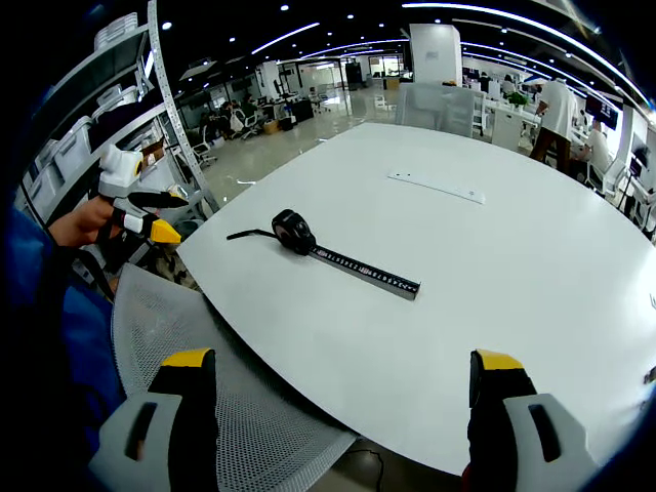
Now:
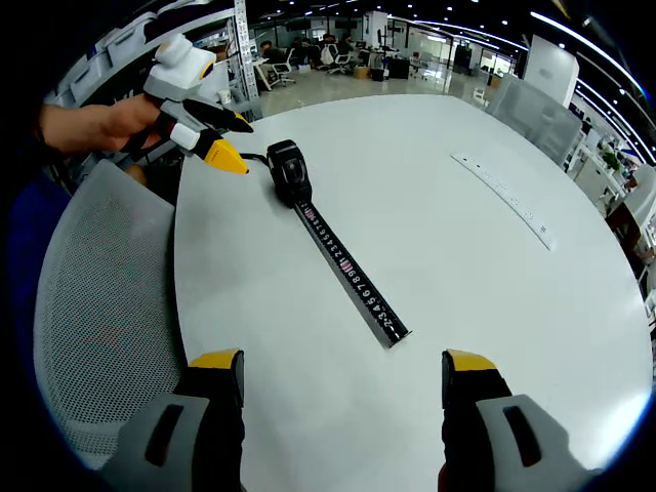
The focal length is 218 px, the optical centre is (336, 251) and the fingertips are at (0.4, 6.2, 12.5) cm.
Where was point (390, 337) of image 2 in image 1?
[412, 293]
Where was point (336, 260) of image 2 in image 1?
[357, 270]
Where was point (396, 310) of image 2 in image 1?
[405, 279]
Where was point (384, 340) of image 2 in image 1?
[409, 296]
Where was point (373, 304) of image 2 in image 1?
[392, 282]
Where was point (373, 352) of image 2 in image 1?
[404, 307]
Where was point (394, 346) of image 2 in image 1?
[416, 297]
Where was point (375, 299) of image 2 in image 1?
[391, 278]
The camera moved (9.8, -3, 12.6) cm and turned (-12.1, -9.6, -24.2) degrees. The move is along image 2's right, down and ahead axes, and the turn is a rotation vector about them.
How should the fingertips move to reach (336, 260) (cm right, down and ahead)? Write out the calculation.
Same point in image 1: (357, 270)
Lens distortion: small
Corrected for the turn = (357, 270) rotated by (12.1, 9.6, 24.2) degrees = (394, 240)
Parallax in x = 394 - 336 = 58 px
Pixels from centre = 394 - 336 = 58 px
Depth = (focal length · move right - pixels from centre · move ahead) / parallax = (218 · 9.8 - 58 · 12.6) / 58 = (2136.4 - 730.8) / 58 = 1405.6 / 58 = 24.2 cm
Right of the camera = (x - centre x) · depth / focal length = (336 - 336) · 24.2 / 218 = 0.0 cm
Down from the camera = (y - centre y) · depth / focal length = (260 - 251) · 24.2 / 218 = 1.0 cm
Offset = (right, down, depth) - fingertips = (0.0, 1.0, 24.2) - (0.4, 6.2, 12.5) = (-0.4, -5.2, 11.7) cm
Between the fingers? no
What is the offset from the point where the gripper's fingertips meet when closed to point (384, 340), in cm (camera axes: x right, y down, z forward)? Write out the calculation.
Same point in image 1: (409, 296)
Lens distortion: small
Corrected for the turn = (409, 296) rotated by (12.1, 9.6, 24.2) degrees = (431, 286)
Parallax in y = 286 - 340 = -54 px
Pixels from centre = 286 - 251 = 35 px
Depth = (focal length · move down - pixels from centre · move ahead) / parallax = (218 · (-3) - 35 · 12.6) / (-54) = (-654 - 441) / (-54) = -1095 / (-54) = 20.3 cm
Right of the camera ≈ 4.9 cm
Down from the camera ≈ 9.1 cm
Offset = (right, down, depth) - fingertips = (4.9, 9.1, 20.3) - (0.4, 6.2, 12.5) = (4.5, 2.9, 7.8) cm
Between the fingers? no
